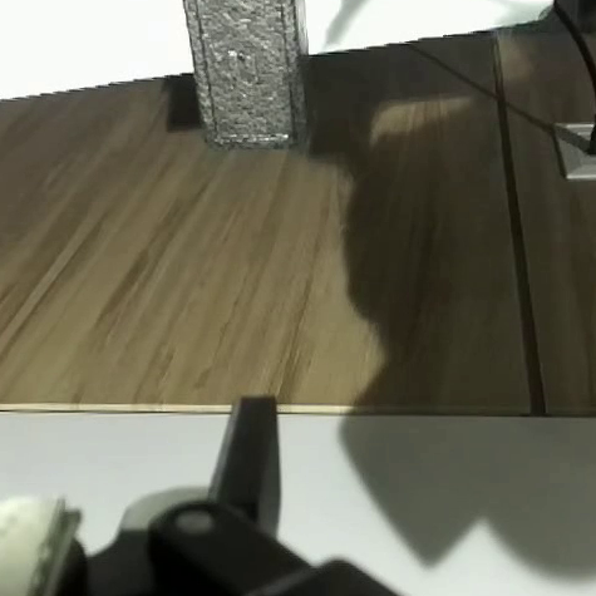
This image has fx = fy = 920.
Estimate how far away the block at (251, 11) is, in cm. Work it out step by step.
Real size ≈ 4.8 cm
Edges: (187, 18), (296, 7)
Size in the image = √((296 - 187)² + (18 - 7)²) = 110 px
Distance = focal length × real size / size in the image = 920 × 4.8 / 110 = 40.1 cm
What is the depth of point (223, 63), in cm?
40.6
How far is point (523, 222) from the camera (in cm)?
88.9
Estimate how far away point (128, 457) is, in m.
0.645
